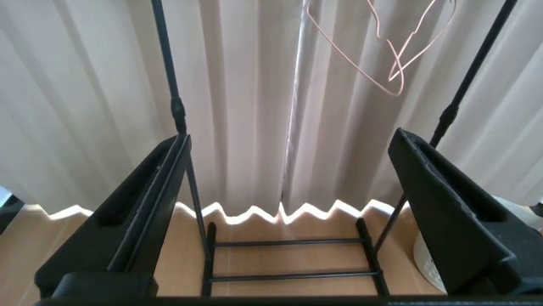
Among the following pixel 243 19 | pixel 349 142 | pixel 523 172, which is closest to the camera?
pixel 243 19

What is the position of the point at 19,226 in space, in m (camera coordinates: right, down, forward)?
(-1.275, 0.375, 1.402)

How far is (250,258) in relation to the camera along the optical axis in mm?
1305

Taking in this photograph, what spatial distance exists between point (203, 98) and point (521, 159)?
1.474 metres

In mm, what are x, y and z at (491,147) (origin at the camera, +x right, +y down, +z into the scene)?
(996, -25, 1223)

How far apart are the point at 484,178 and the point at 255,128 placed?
1.194 m

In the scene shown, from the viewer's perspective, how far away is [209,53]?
0.883 metres

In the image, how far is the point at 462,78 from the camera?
3.219 ft

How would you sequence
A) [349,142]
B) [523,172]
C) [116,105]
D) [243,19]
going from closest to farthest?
[243,19] → [116,105] → [349,142] → [523,172]

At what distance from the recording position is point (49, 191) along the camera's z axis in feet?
4.356

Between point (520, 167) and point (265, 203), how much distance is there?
1.264m

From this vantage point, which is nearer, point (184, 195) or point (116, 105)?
point (116, 105)

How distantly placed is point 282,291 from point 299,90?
2.779 feet

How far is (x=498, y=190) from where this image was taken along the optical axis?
1.460 metres

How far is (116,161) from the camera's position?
1201 mm

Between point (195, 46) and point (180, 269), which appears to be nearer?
point (195, 46)

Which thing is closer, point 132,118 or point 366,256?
point 132,118

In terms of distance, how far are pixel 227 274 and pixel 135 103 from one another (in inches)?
32.43

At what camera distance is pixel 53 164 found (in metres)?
1.201

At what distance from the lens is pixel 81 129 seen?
1.070m

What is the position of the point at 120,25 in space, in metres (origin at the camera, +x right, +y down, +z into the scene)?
(-0.442, -0.378, 0.817)

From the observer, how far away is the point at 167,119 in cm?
106.2

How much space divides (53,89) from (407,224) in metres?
1.689
